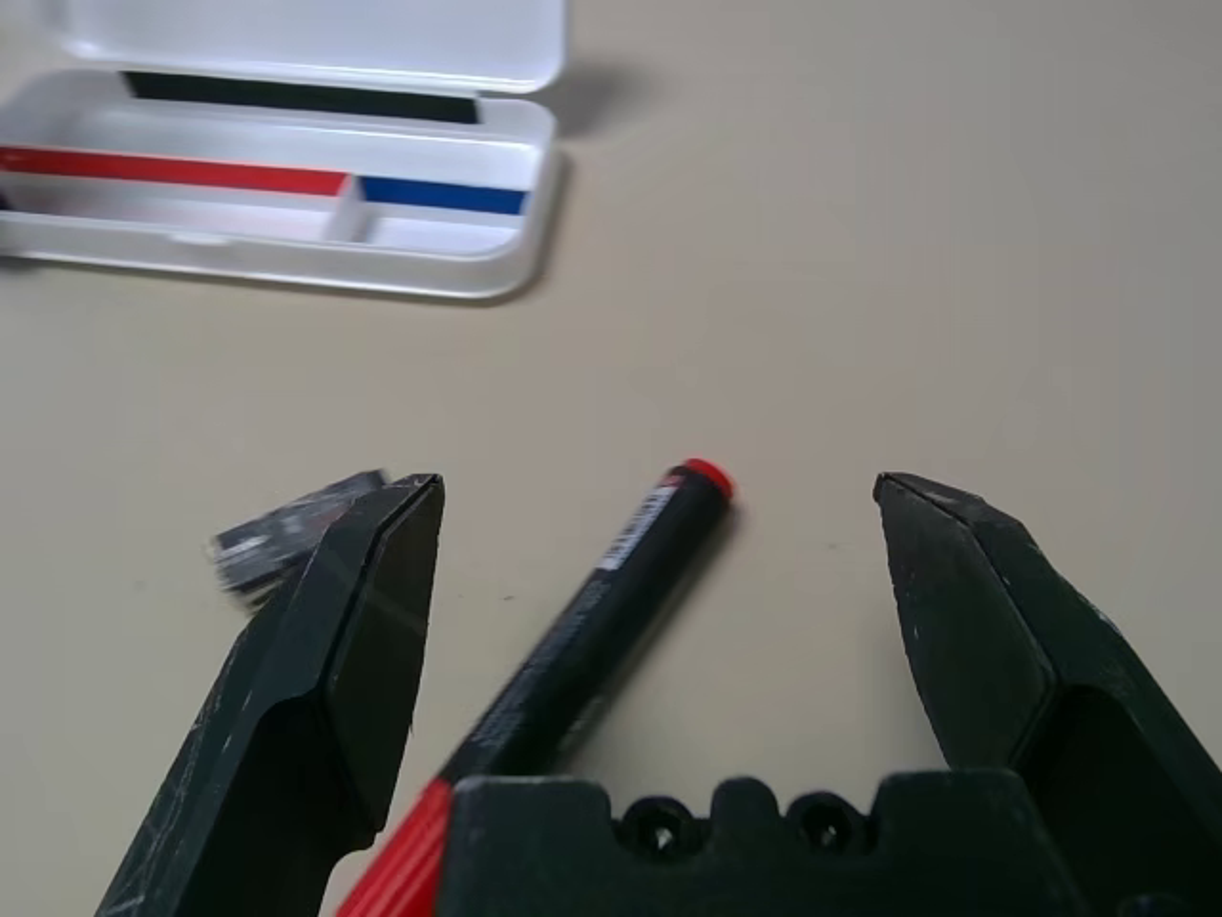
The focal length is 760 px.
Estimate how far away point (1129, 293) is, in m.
0.225
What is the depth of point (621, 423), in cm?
20.1
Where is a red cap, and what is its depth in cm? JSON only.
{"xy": [707, 469], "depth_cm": 18.2}
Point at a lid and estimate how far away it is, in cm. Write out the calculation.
Pixel: (461, 46)
Opposite edges: (63, 45), (566, 45)
Apparent size = 566 - 63 = 503 px
Actual size ~ 18.2 cm
Depth = focal length * actual size / apparent size = 760 * 18.2 / 503 = 27.5 cm
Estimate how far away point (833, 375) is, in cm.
20.8
